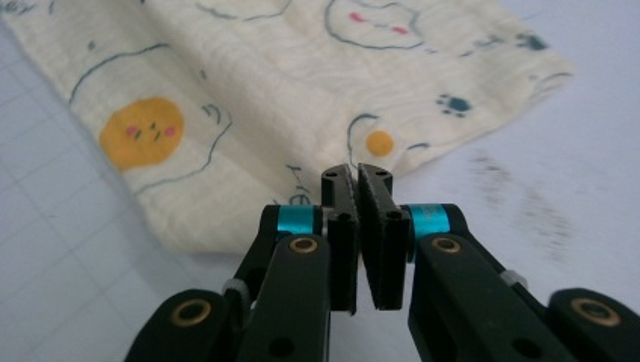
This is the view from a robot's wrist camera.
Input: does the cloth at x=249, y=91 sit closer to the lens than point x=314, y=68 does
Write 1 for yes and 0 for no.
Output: 1
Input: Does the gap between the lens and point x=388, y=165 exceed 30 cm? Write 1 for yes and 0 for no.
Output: 0
